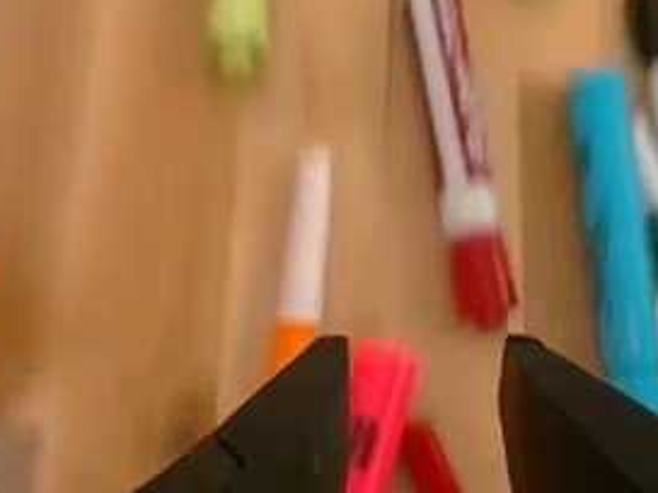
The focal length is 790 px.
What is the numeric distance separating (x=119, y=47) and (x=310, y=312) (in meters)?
0.10

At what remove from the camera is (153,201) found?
21.9 cm

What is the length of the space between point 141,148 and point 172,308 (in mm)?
46

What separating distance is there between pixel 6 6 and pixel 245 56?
0.07 meters

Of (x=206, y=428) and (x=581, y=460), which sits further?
(x=206, y=428)

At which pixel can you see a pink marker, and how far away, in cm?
(373, 445), 20.0 cm

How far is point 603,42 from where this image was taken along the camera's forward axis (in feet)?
0.85

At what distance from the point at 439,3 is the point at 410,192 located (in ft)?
0.19

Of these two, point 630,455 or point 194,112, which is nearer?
point 630,455

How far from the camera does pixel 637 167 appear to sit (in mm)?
236

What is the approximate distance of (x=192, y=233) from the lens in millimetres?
219

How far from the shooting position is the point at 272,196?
226 mm

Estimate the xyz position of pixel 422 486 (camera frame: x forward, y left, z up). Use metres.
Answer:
(0.209, -0.025, -0.064)

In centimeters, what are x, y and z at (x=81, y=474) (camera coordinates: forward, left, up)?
(20.0, 6.2, -5.8)

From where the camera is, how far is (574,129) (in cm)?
24.8

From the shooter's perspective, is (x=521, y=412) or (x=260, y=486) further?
(x=521, y=412)

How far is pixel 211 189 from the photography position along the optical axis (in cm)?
22.3

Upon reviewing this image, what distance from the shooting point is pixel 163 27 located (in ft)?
0.76
